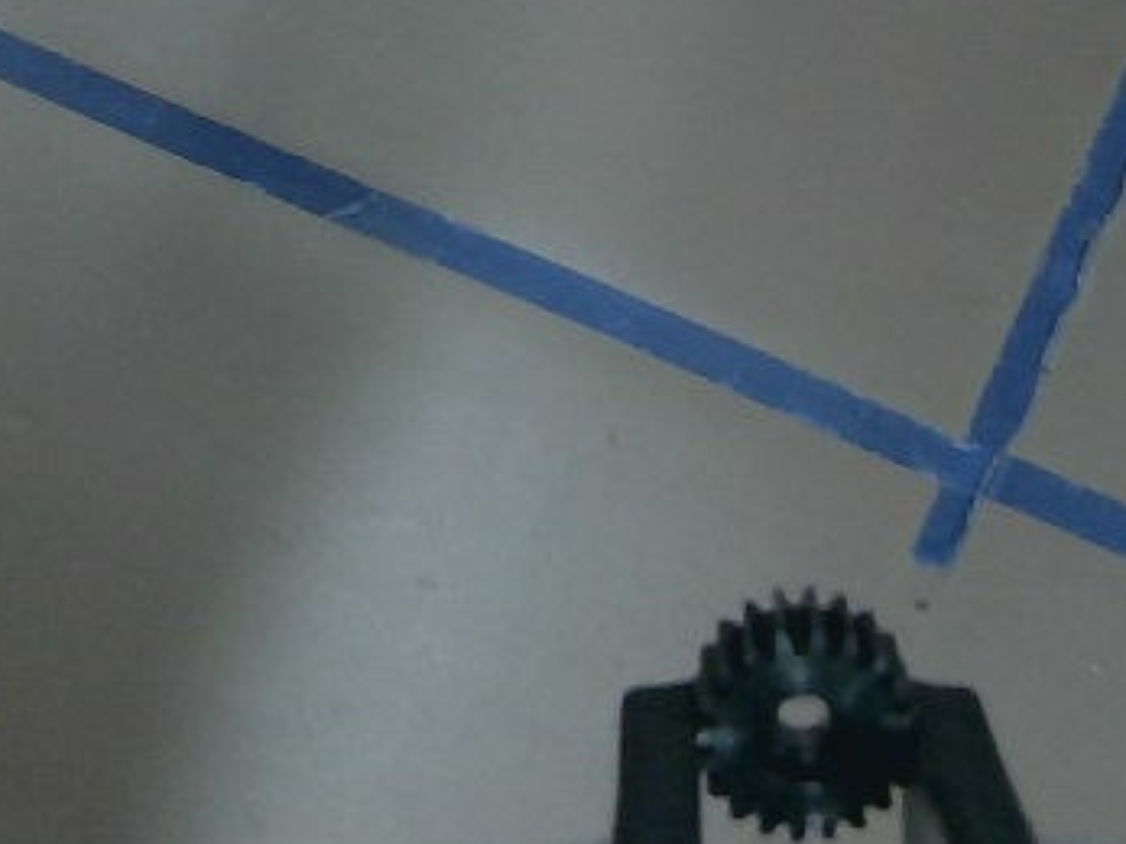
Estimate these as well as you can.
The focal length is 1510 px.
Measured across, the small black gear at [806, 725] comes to 21 millimetres.
